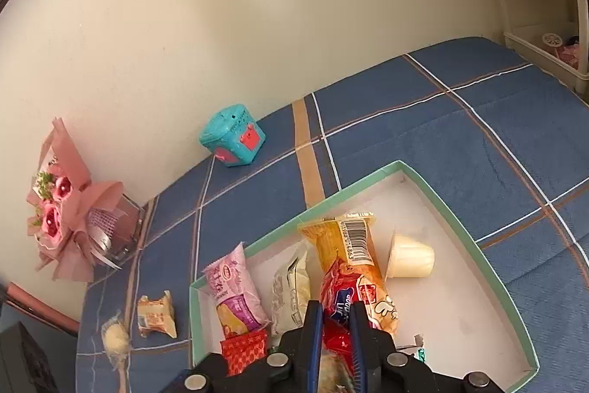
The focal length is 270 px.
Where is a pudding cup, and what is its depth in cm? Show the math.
Location: (412, 257)
Endpoints: (408, 278), (415, 239)
Span in pixels = sqrt((415 - 408)**2 + (278 - 239)**2) = 40 px
Real span ~ 3.1 cm
Depth = focal length * real span / span in pixels = 270 * 3.1 / 40 = 20.9 cm
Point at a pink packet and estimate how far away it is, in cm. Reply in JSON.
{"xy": [234, 292], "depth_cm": 25.0}
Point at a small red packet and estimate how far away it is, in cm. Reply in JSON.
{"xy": [339, 297], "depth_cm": 13.3}
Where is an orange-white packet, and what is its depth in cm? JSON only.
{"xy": [154, 315], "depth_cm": 30.4}
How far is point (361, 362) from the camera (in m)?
0.079
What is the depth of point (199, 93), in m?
0.416
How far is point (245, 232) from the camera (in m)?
0.345
